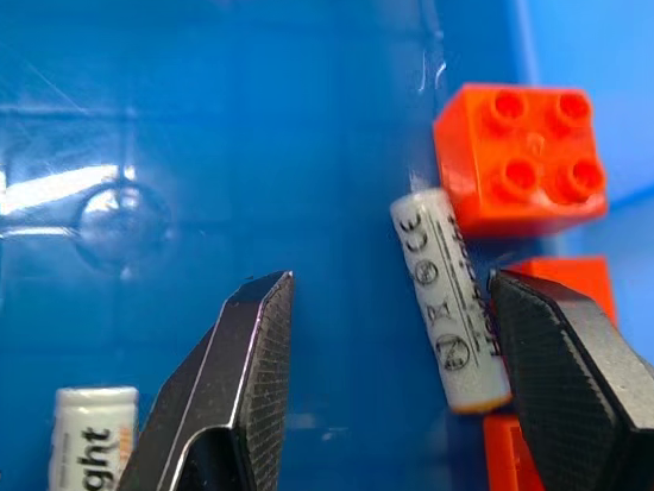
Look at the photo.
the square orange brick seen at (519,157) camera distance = 3.9 inches
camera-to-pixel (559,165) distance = 4.1 inches
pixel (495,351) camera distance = 4.0 inches
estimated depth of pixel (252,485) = 2.6 inches
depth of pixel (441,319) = 4.1 inches
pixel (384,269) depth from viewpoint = 4.5 inches
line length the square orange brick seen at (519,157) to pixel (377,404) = 2.5 inches
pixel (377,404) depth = 4.2 inches
